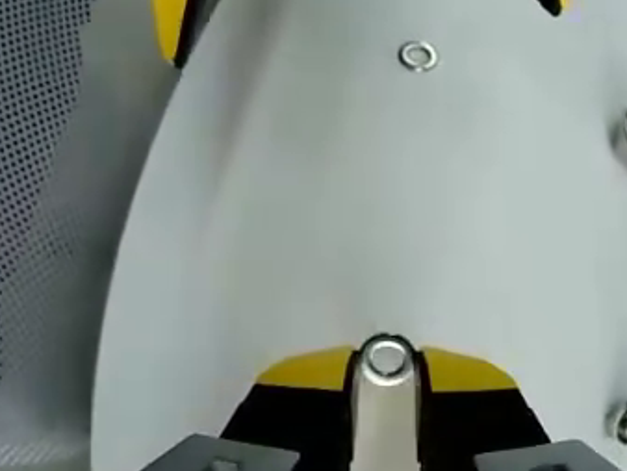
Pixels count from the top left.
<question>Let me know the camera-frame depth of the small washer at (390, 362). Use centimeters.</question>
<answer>Roughly 12.5cm.</answer>
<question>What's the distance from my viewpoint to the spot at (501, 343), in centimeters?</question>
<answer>I'd say 13.0cm.</answer>
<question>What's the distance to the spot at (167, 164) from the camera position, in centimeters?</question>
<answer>Depth: 16.6cm.</answer>
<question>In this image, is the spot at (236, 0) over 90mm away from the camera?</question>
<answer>yep</answer>
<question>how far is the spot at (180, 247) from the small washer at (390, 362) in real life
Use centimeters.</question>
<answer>About 9.1cm apart.</answer>
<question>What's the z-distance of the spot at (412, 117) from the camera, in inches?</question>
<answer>The spot at (412, 117) sits about 6.2in away.</answer>
